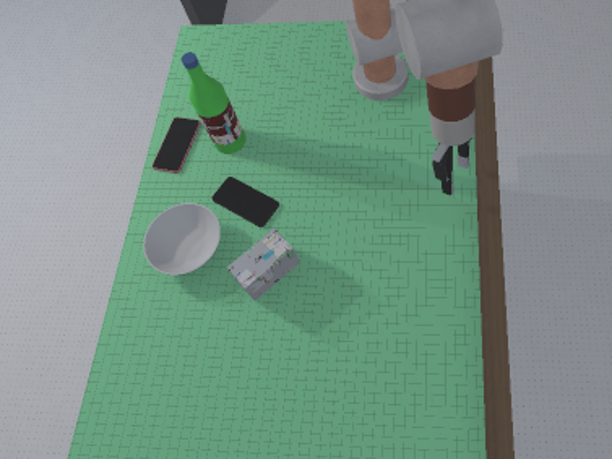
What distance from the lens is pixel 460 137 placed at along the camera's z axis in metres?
0.943

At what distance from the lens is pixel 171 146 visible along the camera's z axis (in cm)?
157.6

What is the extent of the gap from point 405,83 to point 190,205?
22.58 inches

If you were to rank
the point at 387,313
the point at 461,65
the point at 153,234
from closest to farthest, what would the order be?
the point at 461,65
the point at 387,313
the point at 153,234

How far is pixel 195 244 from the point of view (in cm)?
145.3

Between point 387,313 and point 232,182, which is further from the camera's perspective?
point 232,182

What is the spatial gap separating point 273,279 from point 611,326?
131.6 centimetres

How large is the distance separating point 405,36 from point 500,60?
1.996 meters

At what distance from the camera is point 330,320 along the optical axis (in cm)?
132.7

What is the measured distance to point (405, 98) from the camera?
152.9cm

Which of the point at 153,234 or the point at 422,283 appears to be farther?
the point at 153,234

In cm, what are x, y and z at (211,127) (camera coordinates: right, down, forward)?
(-20.8, -22.7, 145.0)

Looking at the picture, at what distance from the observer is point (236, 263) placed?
4.375 feet

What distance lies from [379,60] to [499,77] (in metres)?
1.342

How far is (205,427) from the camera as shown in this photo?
1.283 meters

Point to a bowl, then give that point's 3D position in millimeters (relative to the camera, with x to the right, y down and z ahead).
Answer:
(182,239), at (-269, 19, 1464)

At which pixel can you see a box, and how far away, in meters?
(263, 265), 1.321 meters

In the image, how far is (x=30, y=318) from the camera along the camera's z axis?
2.505 m

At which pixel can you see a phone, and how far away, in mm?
[245,201], 1472 mm

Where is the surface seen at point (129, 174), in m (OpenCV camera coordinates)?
(-0.717, -0.229, 2.712)
